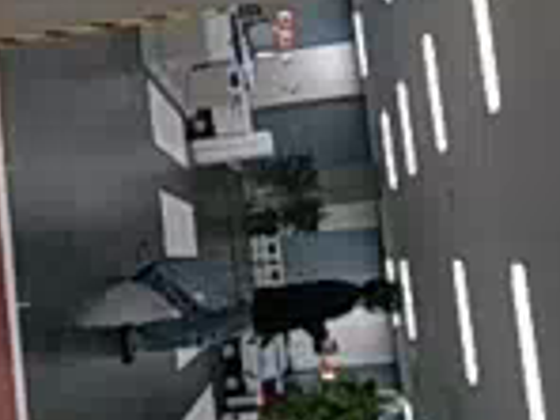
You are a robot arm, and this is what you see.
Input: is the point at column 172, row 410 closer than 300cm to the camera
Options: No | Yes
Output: No
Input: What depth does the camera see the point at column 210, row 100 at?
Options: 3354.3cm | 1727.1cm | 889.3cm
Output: 889.3cm
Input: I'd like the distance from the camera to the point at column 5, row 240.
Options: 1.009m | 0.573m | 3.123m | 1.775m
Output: 3.123m
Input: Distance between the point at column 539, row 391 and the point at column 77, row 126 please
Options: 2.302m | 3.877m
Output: 3.877m
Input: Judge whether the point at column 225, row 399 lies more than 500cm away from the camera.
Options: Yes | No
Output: Yes
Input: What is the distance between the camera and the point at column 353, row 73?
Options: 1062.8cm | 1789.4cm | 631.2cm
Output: 1062.8cm
